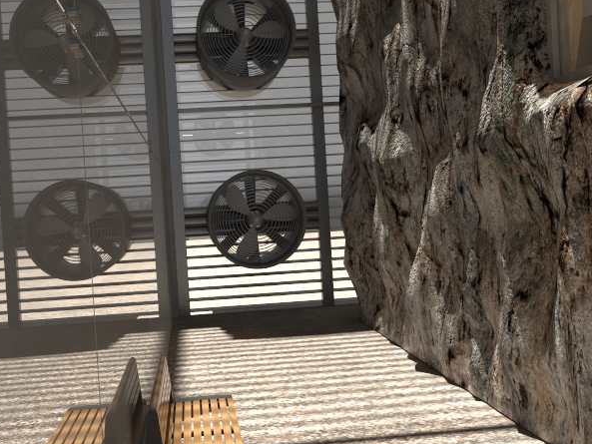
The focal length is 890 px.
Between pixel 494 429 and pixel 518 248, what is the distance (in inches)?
56.1

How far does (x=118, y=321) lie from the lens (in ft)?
14.0

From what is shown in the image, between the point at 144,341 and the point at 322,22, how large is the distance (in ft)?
34.5

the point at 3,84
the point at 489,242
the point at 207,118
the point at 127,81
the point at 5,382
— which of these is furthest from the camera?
the point at 207,118

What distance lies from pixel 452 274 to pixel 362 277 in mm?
4178

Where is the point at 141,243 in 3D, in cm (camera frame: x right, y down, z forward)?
(-116, 16, 662)

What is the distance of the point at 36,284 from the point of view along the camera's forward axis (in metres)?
2.12

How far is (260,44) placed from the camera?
15.3 m

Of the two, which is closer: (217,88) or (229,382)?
(229,382)

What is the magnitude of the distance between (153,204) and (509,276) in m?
3.98

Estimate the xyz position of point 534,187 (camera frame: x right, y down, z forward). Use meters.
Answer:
(1.73, -0.25, 6.42)

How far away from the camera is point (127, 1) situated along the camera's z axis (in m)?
6.75

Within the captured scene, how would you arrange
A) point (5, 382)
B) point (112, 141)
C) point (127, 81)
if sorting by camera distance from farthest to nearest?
point (127, 81)
point (112, 141)
point (5, 382)

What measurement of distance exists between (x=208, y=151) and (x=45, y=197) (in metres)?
13.2

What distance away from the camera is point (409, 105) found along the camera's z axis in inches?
385

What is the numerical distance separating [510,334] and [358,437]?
142 cm

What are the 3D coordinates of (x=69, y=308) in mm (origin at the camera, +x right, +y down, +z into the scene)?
(-680, 261, 2650)

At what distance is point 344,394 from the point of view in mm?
8468

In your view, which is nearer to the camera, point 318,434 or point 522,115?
point 522,115

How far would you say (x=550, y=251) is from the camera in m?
6.45

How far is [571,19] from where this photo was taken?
239 inches

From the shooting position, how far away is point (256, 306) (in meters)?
15.6

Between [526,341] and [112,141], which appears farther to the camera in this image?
[526,341]
